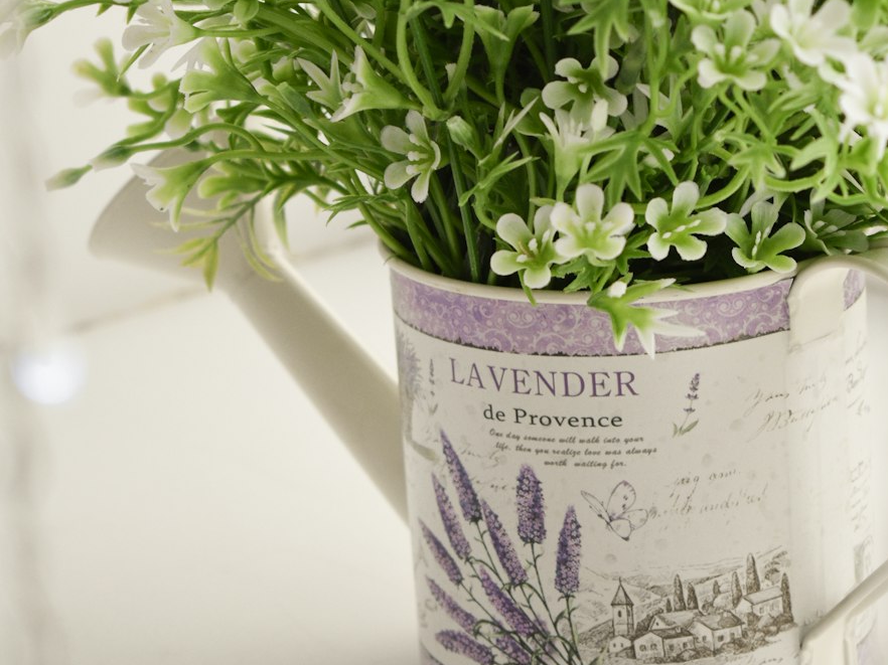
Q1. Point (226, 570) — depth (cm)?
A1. 68.4cm

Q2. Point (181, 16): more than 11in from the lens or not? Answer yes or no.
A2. yes

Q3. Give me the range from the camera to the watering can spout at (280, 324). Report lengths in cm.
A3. 64.1cm

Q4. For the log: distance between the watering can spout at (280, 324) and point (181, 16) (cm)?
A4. 13.2cm

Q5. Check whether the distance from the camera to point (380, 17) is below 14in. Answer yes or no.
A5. no

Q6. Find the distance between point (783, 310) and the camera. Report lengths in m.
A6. 0.535m

